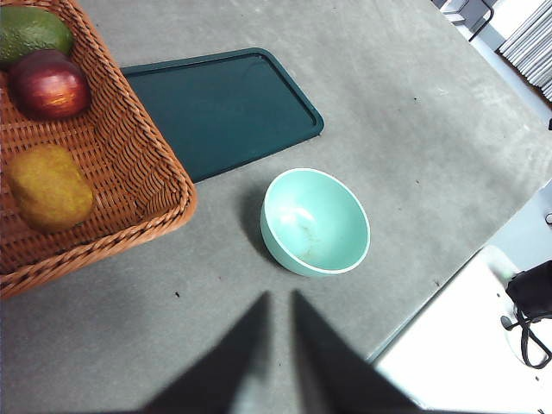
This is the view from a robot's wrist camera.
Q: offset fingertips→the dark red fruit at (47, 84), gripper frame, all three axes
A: 20.1 cm to the left, 5.2 cm up and 24.6 cm forward in the gripper frame.
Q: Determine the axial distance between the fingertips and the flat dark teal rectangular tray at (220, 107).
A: 39.6 cm in the pointing direction.
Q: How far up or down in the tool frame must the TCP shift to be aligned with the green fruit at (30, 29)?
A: The up/down move of the end effector in its own frame that lines it up with the green fruit at (30, 29) is 9.8 cm up.
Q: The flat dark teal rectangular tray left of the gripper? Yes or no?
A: Yes.
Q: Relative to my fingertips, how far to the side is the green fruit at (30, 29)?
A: I'd say 23.0 cm to the left.
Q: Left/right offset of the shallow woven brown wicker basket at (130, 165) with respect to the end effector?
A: Approximately 14.2 cm to the left.
